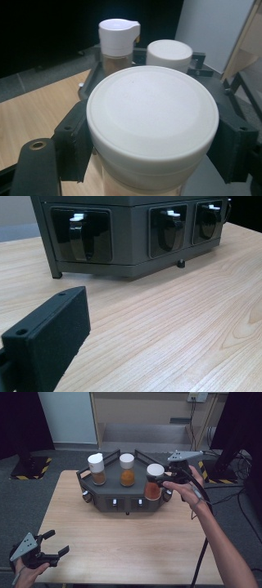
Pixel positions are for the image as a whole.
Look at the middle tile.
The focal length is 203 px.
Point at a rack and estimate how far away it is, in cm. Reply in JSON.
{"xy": [132, 229], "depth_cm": 33.2}
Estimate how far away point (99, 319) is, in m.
0.31
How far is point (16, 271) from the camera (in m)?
0.41
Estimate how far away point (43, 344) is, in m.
0.06
